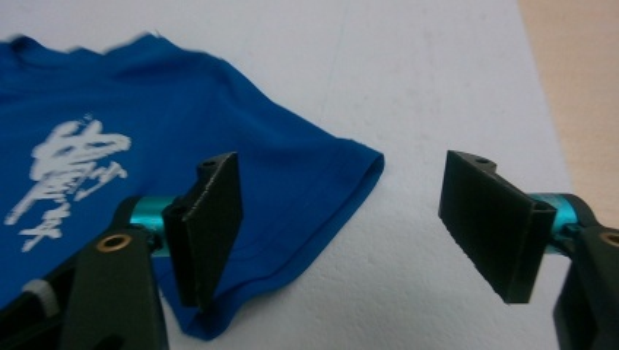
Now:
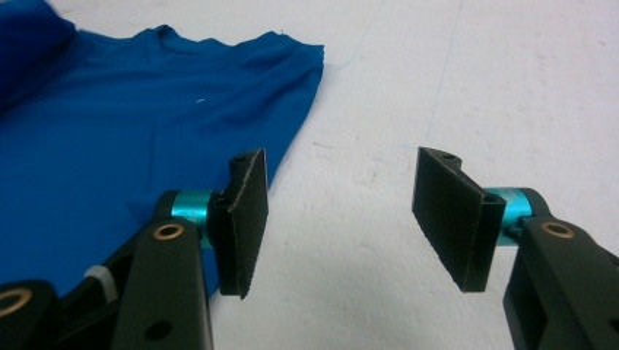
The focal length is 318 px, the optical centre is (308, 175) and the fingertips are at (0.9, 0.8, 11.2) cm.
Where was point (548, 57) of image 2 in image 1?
[434, 35]
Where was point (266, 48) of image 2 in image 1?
[142, 54]
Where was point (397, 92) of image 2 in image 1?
[286, 88]
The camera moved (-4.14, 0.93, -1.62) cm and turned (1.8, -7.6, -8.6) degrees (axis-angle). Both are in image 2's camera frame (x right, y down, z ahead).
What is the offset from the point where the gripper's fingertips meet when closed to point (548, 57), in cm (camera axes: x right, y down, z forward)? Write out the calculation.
In image 1: (434, 35)
Lens distortion: small
Corrected for the turn = (434, 35) rotated by (-1.8, 7.6, 8.6) degrees = (504, 62)
Parallax in x = 504 - 548 = -44 px
Pixels from centre = 504 - 308 = 196 px
Depth = (focal length * move right - pixels from centre * move ahead) / parallax = (318 * (-4.14) - 196 * (-1.62)) / (-44) = (-1316.52 - (-317.52)) / (-44) = -999 / (-44) = 22.7 cm
Right of the camera: about 17.3 cm
Down from the camera: about -8.6 cm
From the fingertips = (right, down, depth) - fingertips = (17.3, -8.6, 22.7) - (0.9, 0.8, 11.2) = (16.4, -9.4, 11.5) cm
If I closed now, would that point be between the fingertips? no
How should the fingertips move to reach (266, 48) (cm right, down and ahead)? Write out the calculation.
In image 1: (142, 54)
Lens distortion: small
Corrected for the turn = (142, 54) rotated by (-1.8, 7.6, 8.6) degrees = (211, 53)
Parallax in x = 211 - 266 = -55 px
Pixels from centre = 211 - 308 = -97 px
Depth = (focal length * move right - pixels from centre * move ahead) / parallax = (318 * (-4.14) - (-97) * (-1.62)) / (-55) = (-1316.52 - 157.14) / (-55) = -1473.66 / (-55) = 26.8 cm
Right of the camera = (x - centre x) * depth / focal length = (266 - 308) * 26.8 / 318 = -3.5 cm
Down from the camera = (y - centre y) * depth / focal length = (48 - 175) * 26.8 / 318 = -10.7 cm
From the fingertips = (right, down, depth) - fingertips = (-3.5, -10.7, 26.8) - (0.9, 0.8, 11.2) = (-4.4, -11.5, 15.6) cm
If I closed now, would that point be between the fingertips? no
